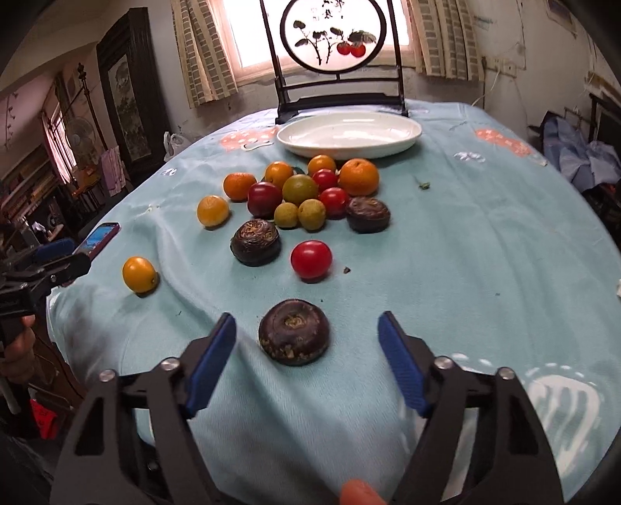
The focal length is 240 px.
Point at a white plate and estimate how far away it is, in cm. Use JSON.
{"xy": [349, 134], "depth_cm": 42.2}
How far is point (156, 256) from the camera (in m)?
0.240
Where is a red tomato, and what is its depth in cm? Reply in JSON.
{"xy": [311, 259], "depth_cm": 17.2}
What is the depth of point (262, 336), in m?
0.135
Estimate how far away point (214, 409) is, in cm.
10.8
